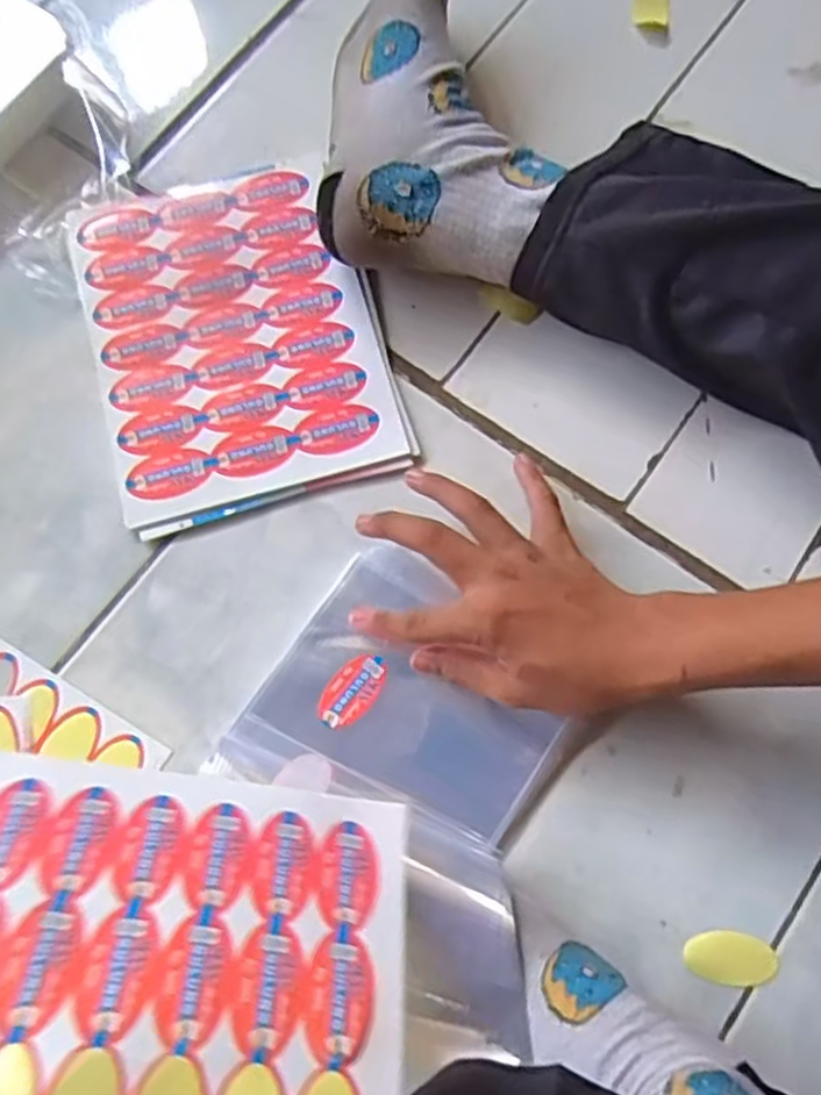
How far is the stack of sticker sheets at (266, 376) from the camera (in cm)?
51.2
